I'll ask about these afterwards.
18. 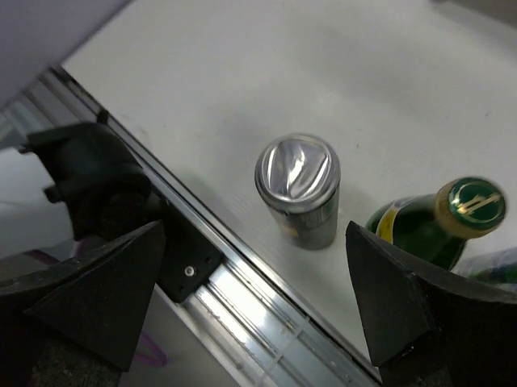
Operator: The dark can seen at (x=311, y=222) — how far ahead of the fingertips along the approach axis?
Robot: 0.046 meters
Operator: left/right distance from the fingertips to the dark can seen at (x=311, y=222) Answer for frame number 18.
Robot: 0.038 meters right
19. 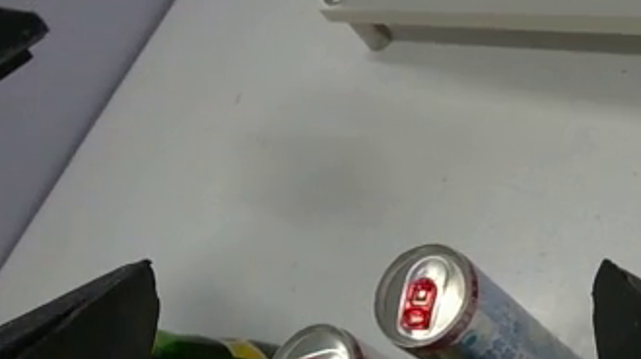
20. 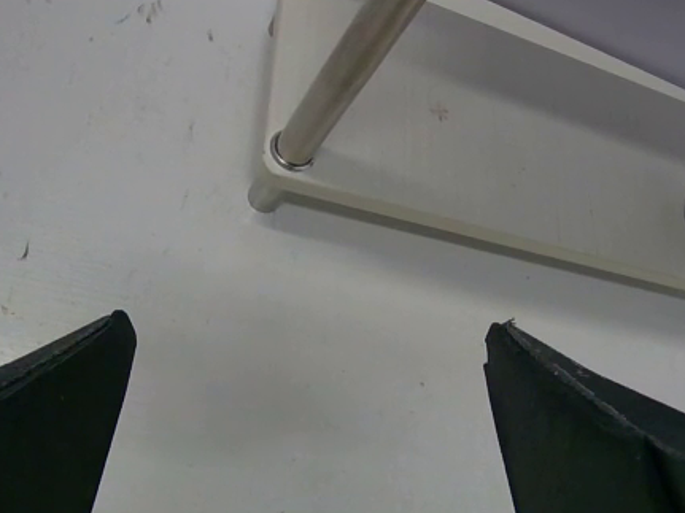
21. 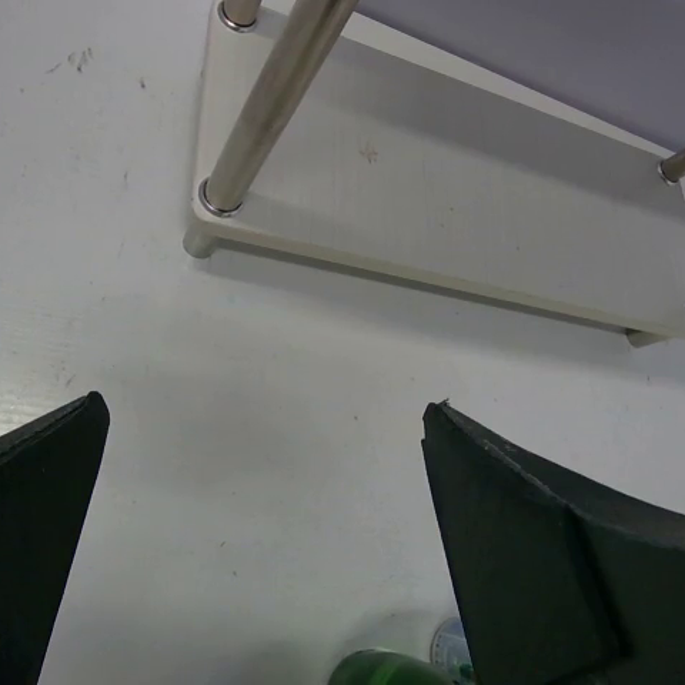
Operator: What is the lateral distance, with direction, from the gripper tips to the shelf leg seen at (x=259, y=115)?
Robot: 0.010 meters left
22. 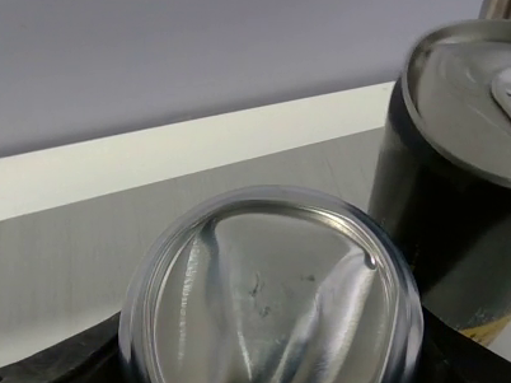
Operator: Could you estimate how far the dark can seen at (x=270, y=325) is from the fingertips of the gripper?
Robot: 0.053 meters
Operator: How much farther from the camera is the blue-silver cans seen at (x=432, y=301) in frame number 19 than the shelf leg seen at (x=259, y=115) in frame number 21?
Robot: 0.065 meters
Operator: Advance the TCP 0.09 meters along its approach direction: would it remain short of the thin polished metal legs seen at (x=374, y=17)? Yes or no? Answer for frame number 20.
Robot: yes
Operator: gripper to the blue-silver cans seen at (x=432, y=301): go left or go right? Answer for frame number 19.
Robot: right
